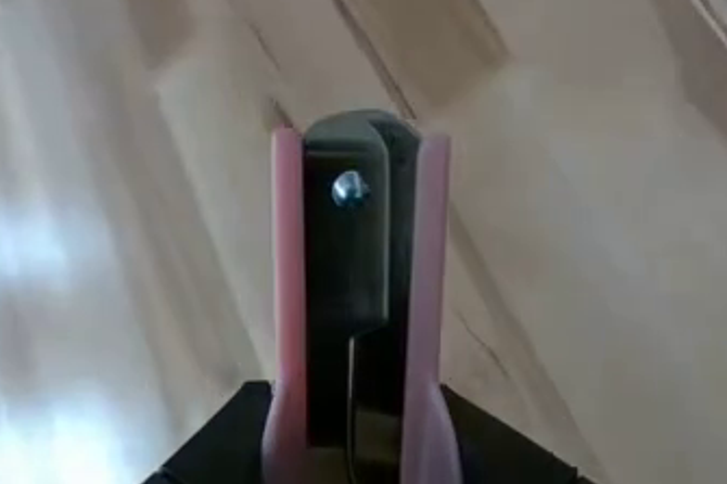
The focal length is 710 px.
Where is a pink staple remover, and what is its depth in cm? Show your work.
Pixel: (359, 446)
Edge pixels: (278, 326), (439, 326)
Size in the image = 439 - 278 = 161 px
Actual size: about 1.9 cm
Distance = focal length * actual size / size in the image = 710 * 1.9 / 161 = 8.4 cm
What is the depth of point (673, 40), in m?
0.19
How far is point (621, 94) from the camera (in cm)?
19.5
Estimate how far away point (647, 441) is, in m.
0.19
